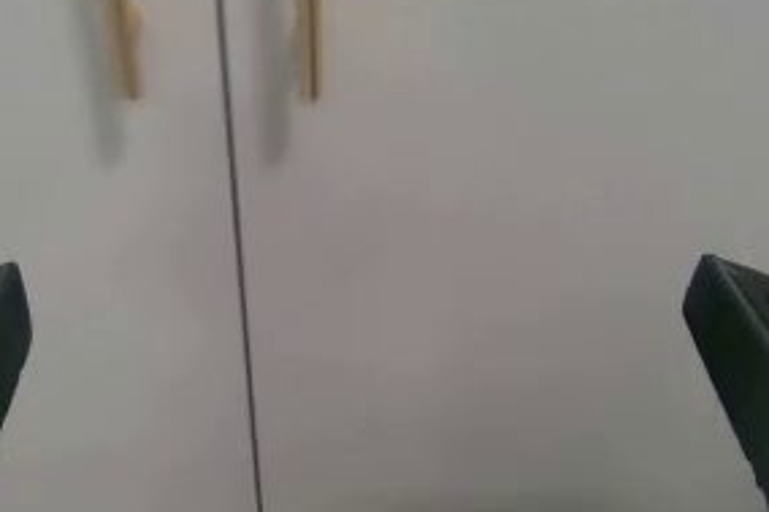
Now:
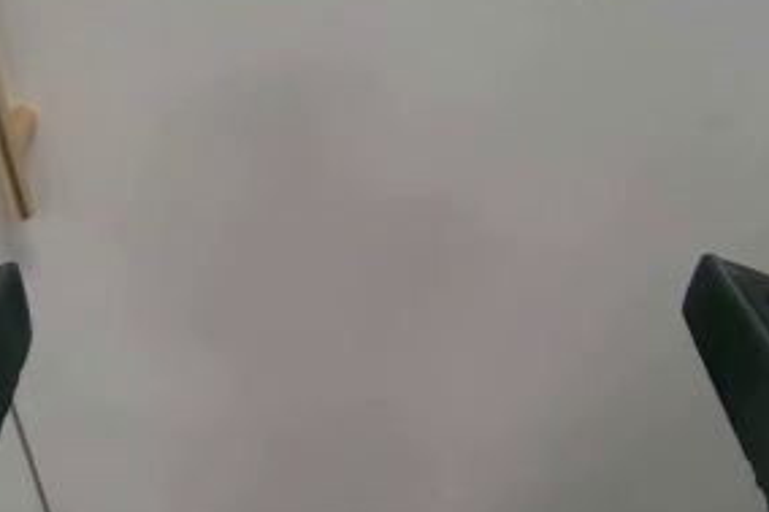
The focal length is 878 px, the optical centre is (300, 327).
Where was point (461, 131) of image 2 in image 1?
[667, 29]
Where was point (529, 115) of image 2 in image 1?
[724, 14]
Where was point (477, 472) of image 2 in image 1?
[630, 349]
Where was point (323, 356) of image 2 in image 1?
[518, 237]
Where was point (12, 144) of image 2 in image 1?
[305, 41]
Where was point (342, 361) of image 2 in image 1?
[533, 242]
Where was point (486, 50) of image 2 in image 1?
out of view
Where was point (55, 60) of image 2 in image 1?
out of view
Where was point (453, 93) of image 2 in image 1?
out of view
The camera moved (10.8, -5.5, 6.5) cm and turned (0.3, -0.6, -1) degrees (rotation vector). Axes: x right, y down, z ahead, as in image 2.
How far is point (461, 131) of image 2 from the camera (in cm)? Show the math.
Match in image 1: (667, 29)
Lens distortion: small
Corrected for the turn = (667, 29) rotated by (-0.3, 0.6, 1) degrees = (682, 39)
Shift in x = 682 - 461 = 221 px
Pixels from centre = 682 - 300 = 382 px
Depth = (focal length * move right - pixels from centre * move ahead) / shift = (878 * 10.8 - 382 * 6.5) / 221 = (9482.4 - 2483) / 221 = 6999.4 / 221 = 31.7 cm
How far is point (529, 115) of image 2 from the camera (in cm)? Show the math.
Match in image 1: (724, 14)
Lens distortion: small
Corrected for the turn = (724, 14) rotated by (-0.3, 0.6, 1) degrees = (740, 25)
Shift in x = 740 - 529 = 211 px
Pixels from centre = 740 - 300 = 440 px
Depth = (focal length * move right - pixels from centre * move ahead) / shift = (878 * 10.8 - 440 * 6.5) / 211 = (9482.4 - 2860) / 211 = 6622.4 / 211 = 31.4 cm
